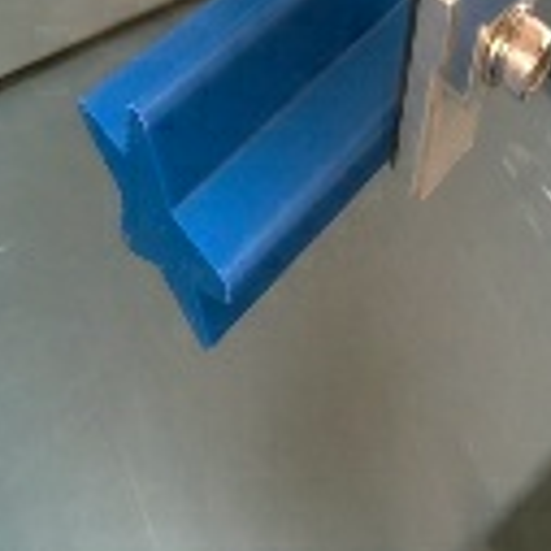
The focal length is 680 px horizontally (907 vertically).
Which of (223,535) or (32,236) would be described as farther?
(32,236)

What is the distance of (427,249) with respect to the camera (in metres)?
0.30

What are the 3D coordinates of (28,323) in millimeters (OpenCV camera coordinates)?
(-102, 14, 286)

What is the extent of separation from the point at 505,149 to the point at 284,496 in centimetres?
16.6

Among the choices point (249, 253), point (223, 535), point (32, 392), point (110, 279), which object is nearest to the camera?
point (249, 253)

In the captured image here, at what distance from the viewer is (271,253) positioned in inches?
4.82

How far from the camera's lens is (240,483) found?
25.8cm

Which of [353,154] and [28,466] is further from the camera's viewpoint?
[28,466]

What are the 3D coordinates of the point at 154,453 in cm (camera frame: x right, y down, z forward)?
(-4.6, 5.0, 26.3)

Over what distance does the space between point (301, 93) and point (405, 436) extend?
0.16 meters

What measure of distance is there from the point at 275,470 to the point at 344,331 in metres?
0.05

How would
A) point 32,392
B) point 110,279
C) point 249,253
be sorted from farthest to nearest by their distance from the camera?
point 110,279 > point 32,392 > point 249,253

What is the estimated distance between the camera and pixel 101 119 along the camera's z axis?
0.13m

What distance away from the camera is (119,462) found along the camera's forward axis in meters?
0.26

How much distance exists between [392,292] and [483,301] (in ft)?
0.13

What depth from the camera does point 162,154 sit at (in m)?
0.12

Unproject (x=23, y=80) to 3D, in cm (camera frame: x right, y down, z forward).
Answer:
(-12.6, -7.4, 34.0)

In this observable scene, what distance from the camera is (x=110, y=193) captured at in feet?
1.03

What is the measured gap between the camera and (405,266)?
297mm

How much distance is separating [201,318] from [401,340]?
16.4 centimetres

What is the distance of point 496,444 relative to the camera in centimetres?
26.4
